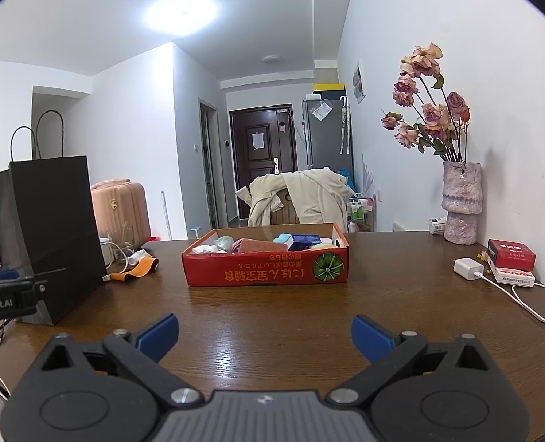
Checking: how far is the small blue box at pixel (303, 241) from my camera right now?
Approximately 58.0 cm.

How far from the camera would you say the tall black paper bag at pixel (46, 237) is?
Approximately 38.8 cm.

What's the z-distance of the orange cloth at pixel (137, 270) from the camera?
Approximately 61.2 cm.

Can you tell if the spot at pixel (374, 165) is closer to the camera than the shallow red cardboard box at pixel (265, 272)? True or false?
False.

